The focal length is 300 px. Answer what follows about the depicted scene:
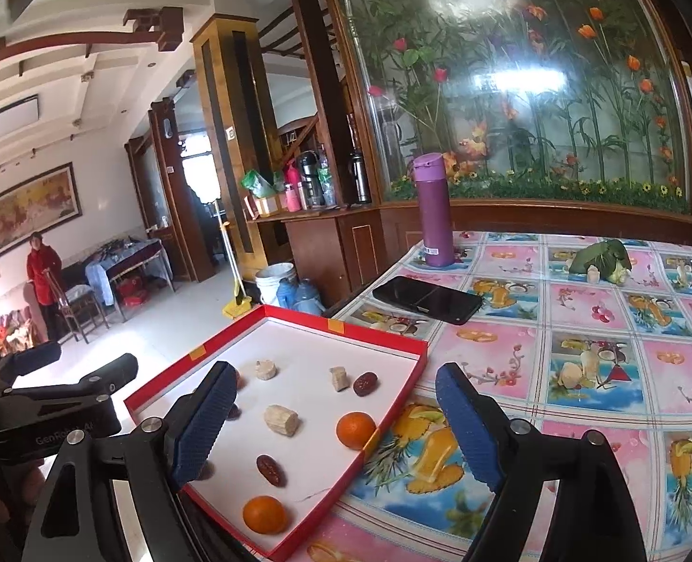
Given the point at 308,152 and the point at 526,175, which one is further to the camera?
the point at 308,152

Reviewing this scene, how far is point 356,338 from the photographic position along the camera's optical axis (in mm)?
364

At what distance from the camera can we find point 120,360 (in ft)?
0.467

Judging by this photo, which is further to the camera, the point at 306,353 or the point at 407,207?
the point at 407,207

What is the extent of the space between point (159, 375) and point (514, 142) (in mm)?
1514

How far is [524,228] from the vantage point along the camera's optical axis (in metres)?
1.157

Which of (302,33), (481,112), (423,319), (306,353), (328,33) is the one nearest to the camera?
(306,353)

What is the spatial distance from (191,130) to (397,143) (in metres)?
3.791

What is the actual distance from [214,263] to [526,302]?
4157 millimetres

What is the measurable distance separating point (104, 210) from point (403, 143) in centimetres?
471.3

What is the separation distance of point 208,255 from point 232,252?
4.798ft

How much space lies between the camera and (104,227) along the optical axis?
11.600 feet

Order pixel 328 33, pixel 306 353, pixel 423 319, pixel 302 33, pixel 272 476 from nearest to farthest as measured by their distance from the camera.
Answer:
pixel 272 476, pixel 306 353, pixel 423 319, pixel 302 33, pixel 328 33

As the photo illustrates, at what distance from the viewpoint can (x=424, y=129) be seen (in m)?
1.339

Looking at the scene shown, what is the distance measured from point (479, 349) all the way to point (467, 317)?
0.215 feet

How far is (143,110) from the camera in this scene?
2.835 metres

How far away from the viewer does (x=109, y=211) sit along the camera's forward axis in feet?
11.729

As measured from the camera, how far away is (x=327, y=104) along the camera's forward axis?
1.518 metres

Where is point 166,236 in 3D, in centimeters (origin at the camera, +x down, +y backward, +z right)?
(-62.7, -353.8, -249.3)

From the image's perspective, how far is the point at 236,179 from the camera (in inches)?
81.44

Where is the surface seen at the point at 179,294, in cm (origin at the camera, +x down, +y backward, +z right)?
(15.9, -321.1, -203.2)

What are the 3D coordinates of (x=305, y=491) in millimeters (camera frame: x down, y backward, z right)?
(167, -189, -30)

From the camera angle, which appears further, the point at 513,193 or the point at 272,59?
the point at 272,59
